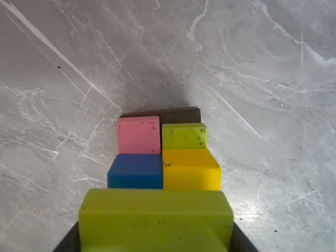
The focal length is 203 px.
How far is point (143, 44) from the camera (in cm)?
17.0
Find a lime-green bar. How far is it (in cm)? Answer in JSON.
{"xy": [155, 232], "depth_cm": 7.9}
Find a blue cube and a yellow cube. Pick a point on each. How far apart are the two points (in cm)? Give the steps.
Blue cube: pixel (135, 170), depth ≈ 11.0 cm
Yellow cube: pixel (189, 169), depth ≈ 10.5 cm
Difference in the image plane ≈ 2.8 cm
Depth difference = 11.0 − 10.5 = 0.5 cm
Total distance = √(difference in the image plane² + depth difference²) = √(2.8² + 0.5²) = 2.8 cm
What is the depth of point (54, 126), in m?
0.181
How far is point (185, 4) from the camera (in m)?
0.164
